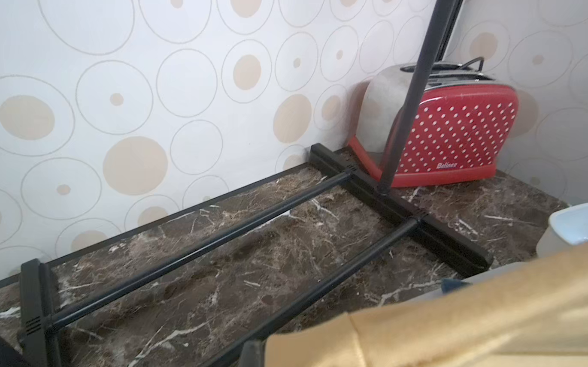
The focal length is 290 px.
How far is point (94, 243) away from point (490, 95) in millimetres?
750

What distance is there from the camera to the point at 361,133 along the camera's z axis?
0.694 m

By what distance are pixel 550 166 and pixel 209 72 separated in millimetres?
757

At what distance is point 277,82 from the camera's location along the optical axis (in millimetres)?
571

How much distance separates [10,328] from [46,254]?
12.5cm

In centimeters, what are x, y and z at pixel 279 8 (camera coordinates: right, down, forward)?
(-2.8, -27.9, 49.9)

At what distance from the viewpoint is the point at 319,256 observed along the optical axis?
1.579 ft

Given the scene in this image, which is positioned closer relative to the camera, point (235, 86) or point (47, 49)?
point (47, 49)

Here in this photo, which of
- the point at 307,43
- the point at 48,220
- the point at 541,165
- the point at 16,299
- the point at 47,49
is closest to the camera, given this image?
the point at 47,49

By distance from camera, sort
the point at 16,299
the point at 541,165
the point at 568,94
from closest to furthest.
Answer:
1. the point at 16,299
2. the point at 568,94
3. the point at 541,165

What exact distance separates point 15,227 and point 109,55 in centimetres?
28.4

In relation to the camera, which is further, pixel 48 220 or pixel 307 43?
pixel 307 43

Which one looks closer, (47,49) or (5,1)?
(5,1)

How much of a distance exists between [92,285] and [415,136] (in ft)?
1.947

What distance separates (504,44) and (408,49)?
0.195 meters

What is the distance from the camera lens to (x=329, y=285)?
40.2cm

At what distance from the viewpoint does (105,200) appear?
1.516 feet

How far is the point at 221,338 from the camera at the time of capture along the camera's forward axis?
1.195 ft

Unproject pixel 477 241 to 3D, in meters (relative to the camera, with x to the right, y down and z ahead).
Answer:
(0.316, 0.097, 0.539)

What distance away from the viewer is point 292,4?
51.0 centimetres

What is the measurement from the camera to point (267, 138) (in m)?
0.622

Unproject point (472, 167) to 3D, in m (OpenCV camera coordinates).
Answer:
(0.364, -0.029, 0.640)

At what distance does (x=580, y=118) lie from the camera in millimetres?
648
